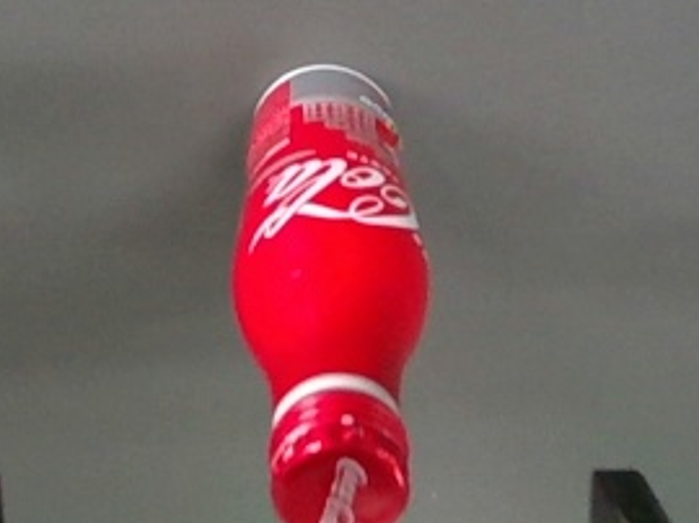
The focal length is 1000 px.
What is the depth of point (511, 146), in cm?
37.3
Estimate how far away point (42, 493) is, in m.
0.43
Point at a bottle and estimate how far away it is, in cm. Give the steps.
Pixel: (327, 260)
Edges: (236, 306), (425, 306)
Size in pixels = 425 - 236 = 189 px
Actual size ~ 4.6 cm
Depth = focal length * actual size / size in pixels = 1000 * 4.6 / 189 = 24.3 cm
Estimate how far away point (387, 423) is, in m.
0.20
